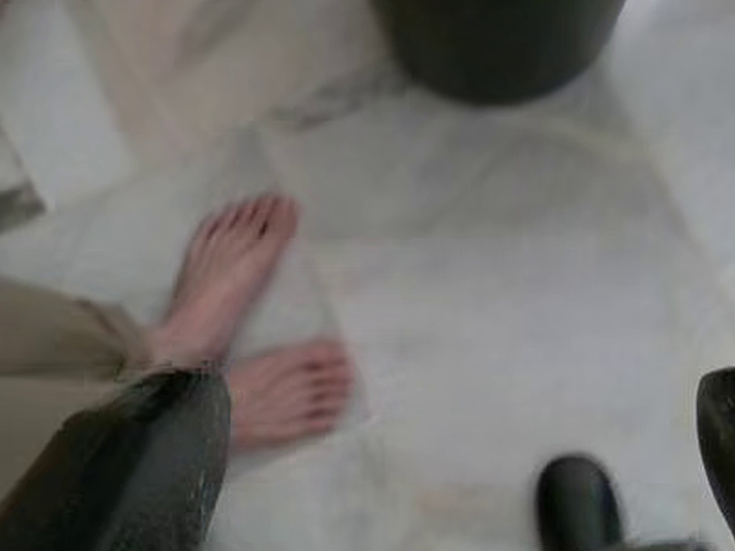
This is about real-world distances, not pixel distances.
distance the point at (286, 372) to the point at (324, 59) ... 31.9 cm.
distance the point at (159, 469) to the point at (331, 489) ... 62.0 cm.
distance the point at (256, 238) to the point at (57, 465) ... 65.1 cm.
the point at (331, 489) distance from lens ... 66.8 cm.
front-most of the point at (256, 238), the point at (57, 465) ... The point at (57, 465).
